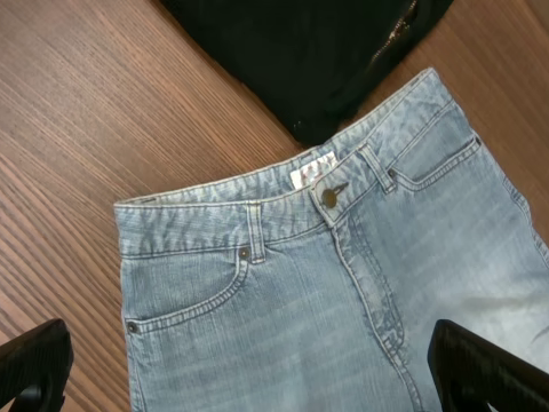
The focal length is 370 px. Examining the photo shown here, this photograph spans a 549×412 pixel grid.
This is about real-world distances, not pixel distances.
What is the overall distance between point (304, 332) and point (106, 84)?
0.271 m

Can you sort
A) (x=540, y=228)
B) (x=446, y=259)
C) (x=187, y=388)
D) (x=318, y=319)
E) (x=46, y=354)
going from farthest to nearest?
(x=540, y=228)
(x=446, y=259)
(x=318, y=319)
(x=187, y=388)
(x=46, y=354)

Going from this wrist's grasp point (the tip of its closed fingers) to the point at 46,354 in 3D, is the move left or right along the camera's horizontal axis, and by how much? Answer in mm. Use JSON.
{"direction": "left", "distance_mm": 46}

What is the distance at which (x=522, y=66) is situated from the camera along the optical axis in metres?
0.425

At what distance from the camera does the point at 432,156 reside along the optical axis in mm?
386

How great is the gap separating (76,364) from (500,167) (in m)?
0.452

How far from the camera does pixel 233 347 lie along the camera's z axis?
31.7cm

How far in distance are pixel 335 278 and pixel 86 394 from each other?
0.230 metres

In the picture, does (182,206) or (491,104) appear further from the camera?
(491,104)

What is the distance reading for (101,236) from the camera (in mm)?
285

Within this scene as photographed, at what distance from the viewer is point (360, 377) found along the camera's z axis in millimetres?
357

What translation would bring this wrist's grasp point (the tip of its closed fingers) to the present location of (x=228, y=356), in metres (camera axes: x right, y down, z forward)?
(-0.033, 0.095, 0.220)

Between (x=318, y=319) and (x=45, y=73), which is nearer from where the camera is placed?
(x=45, y=73)

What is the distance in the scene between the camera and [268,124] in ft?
1.086

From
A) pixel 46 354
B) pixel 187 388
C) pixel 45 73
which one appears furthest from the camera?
pixel 187 388

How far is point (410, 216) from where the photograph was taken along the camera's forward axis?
14.82 inches

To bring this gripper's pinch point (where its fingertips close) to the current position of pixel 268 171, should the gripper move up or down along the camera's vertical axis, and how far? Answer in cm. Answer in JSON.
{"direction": "up", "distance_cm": 6.5}

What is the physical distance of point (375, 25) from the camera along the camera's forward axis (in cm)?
32.4

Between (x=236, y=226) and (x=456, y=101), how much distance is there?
10.67 inches

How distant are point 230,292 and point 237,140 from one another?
13.2 centimetres

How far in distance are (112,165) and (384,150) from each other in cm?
24.9

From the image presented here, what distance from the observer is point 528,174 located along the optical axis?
428mm

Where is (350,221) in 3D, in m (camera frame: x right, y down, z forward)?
(0.071, 0.015, 0.355)

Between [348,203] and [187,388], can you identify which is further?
[348,203]

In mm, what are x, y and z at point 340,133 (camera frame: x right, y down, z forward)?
(61, -68, 353)

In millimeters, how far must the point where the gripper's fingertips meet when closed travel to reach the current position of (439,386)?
49

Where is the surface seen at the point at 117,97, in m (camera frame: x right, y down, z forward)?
(-0.126, -0.087, 0.290)
